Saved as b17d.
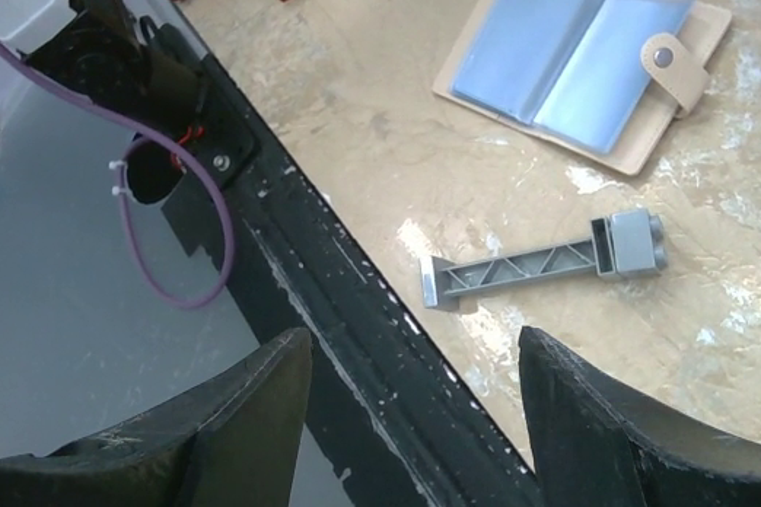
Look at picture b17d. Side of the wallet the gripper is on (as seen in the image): left
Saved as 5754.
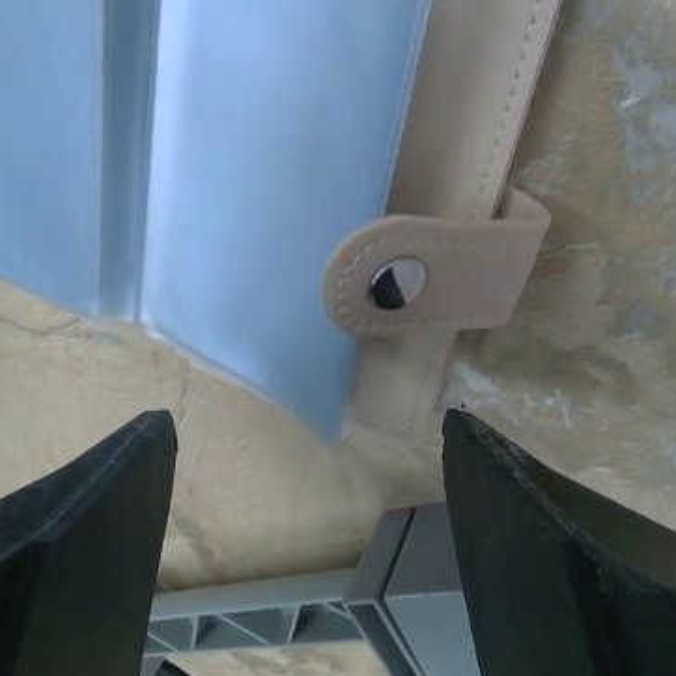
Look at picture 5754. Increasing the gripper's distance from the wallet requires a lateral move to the right.
